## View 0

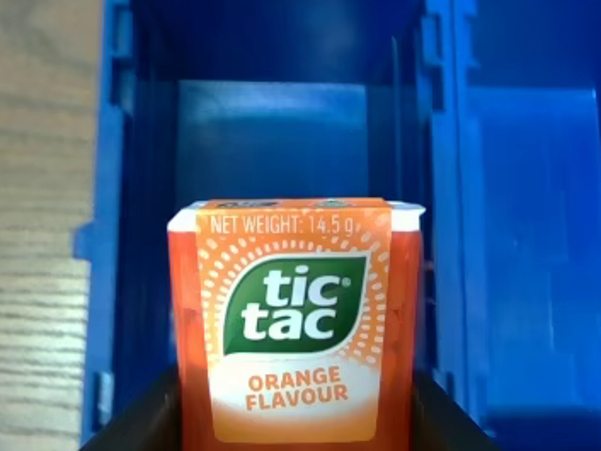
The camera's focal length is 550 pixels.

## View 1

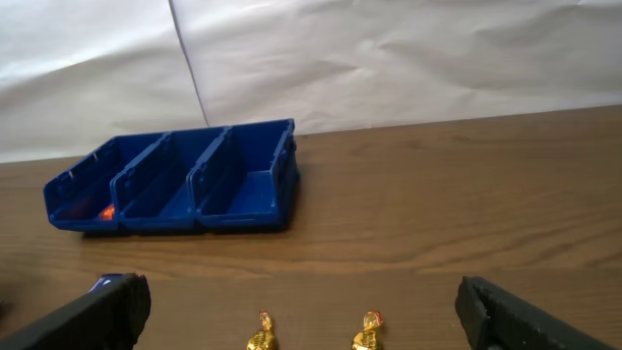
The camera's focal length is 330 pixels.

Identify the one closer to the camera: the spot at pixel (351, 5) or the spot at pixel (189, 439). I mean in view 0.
the spot at pixel (189, 439)

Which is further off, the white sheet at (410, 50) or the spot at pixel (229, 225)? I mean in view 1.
the white sheet at (410, 50)

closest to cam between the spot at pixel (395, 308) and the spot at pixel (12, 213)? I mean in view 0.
the spot at pixel (395, 308)

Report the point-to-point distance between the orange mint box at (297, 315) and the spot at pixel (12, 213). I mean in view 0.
18.2 cm

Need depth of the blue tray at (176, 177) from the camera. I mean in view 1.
49.7 cm

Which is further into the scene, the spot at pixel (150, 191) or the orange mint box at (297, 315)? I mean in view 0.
the spot at pixel (150, 191)

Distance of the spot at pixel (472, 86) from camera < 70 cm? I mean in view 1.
yes

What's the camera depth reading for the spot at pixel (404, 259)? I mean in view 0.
8.2 cm

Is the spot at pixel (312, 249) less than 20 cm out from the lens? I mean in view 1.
no

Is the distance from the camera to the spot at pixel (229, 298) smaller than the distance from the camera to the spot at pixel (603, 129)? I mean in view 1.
yes

